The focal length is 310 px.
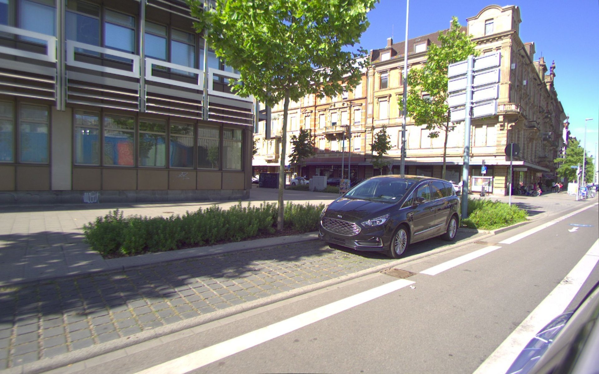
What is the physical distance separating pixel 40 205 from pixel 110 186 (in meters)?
2.27

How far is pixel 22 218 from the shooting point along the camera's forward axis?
841 centimetres

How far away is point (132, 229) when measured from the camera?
18.7 ft

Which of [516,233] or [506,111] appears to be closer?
[516,233]

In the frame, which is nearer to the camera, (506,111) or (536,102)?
(506,111)

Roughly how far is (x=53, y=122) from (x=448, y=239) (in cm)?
1366

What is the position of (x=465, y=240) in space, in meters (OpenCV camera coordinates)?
(4.47, 1.44, 8.15)

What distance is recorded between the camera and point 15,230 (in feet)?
23.0

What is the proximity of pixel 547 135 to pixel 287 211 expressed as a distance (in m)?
59.8

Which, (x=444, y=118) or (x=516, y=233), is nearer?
(x=516, y=233)

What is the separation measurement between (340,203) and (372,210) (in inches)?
33.6

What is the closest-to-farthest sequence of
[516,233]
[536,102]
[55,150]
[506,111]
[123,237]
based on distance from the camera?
[123,237], [516,233], [55,150], [506,111], [536,102]

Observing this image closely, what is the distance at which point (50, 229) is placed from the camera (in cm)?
722

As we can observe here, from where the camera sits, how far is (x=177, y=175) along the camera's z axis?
45.5 feet

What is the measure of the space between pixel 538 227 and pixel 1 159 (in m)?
18.5

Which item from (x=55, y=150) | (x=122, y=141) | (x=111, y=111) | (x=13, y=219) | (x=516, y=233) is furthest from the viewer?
(x=122, y=141)

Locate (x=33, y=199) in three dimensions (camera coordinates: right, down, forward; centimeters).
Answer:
(-934, 56, 1103)

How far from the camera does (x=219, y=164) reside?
15.1m

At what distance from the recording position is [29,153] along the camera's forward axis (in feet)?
36.6

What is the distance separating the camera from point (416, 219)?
6624 mm

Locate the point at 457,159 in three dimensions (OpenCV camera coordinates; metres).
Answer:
(18.33, -2.57, 34.98)

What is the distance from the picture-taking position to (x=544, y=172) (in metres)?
47.5

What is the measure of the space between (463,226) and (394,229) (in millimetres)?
5123
